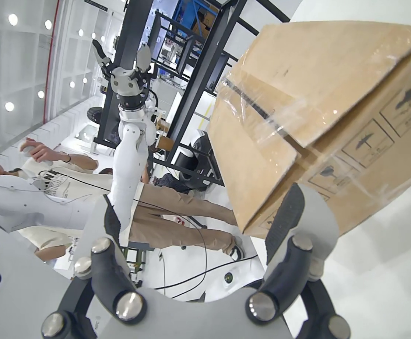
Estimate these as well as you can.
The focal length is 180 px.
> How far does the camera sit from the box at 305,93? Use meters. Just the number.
0.188
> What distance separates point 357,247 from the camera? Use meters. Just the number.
0.235
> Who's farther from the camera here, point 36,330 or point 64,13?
point 64,13
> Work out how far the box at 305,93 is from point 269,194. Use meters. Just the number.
0.114
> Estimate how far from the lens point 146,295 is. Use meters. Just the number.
0.060
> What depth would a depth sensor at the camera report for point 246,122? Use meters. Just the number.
0.273
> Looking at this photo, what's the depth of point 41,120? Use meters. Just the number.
4.415
